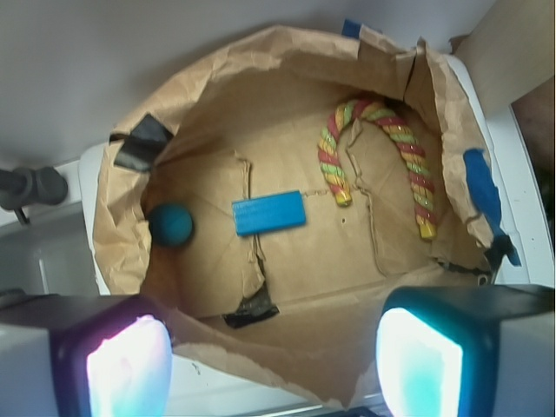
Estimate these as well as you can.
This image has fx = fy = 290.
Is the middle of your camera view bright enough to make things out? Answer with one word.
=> Yes
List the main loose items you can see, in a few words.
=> Blue block, blue ball, striped candy cane
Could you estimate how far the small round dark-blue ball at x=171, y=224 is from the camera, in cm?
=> 25.4 cm
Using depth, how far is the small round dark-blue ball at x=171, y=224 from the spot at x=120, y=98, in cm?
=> 11.6 cm
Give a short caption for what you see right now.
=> Objects inside a brown paper-lined container
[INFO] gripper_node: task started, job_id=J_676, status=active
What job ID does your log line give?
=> J_676
